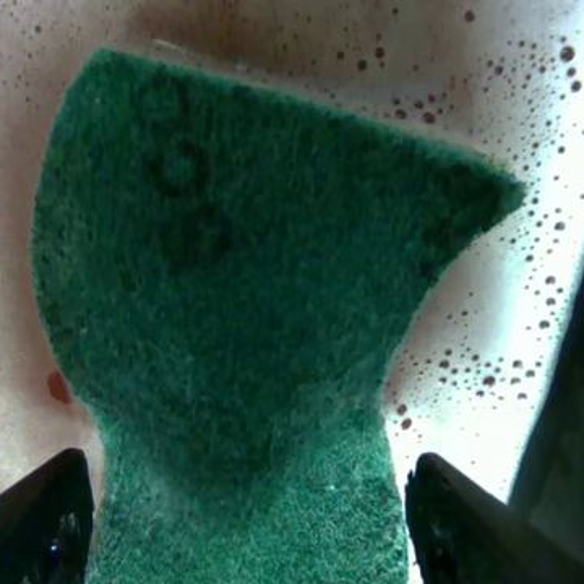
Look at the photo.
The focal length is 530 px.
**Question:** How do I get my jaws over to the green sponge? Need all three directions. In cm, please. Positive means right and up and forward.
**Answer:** [+0.2, +4.7, +0.4]

